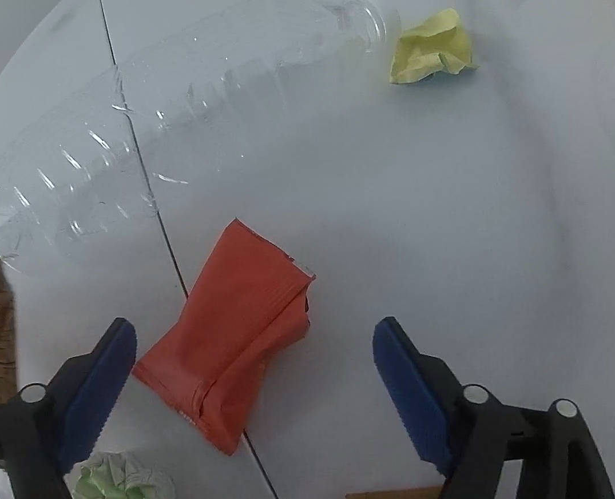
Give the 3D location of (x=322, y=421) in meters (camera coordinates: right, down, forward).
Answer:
(0.008, 0.068, 0.127)

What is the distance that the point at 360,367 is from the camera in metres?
0.134

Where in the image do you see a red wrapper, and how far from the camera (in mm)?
(237, 340), 116 mm

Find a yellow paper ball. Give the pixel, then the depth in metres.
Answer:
(432, 47), 0.163 metres

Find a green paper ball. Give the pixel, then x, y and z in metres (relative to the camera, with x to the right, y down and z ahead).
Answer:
(122,488), at (-0.063, 0.090, 0.094)

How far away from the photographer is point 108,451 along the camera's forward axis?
0.121 metres

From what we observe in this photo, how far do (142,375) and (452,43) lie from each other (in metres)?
0.229

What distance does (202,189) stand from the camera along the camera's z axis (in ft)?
0.522

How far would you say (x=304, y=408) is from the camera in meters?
0.129

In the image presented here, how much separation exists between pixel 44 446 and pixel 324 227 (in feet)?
0.424

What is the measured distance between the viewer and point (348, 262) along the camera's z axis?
147 mm

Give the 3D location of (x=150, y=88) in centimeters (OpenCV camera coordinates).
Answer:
(-9.3, -9.9, 18.3)

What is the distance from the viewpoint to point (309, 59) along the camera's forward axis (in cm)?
18.3

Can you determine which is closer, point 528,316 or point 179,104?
point 528,316

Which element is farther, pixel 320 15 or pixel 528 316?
pixel 320 15

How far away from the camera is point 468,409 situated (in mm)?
70

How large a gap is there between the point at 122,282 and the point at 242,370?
77 millimetres

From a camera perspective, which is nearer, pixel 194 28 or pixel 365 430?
pixel 365 430

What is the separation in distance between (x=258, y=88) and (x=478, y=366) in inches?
6.92

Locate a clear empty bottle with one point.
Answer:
(169, 128)

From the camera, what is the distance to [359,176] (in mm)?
159
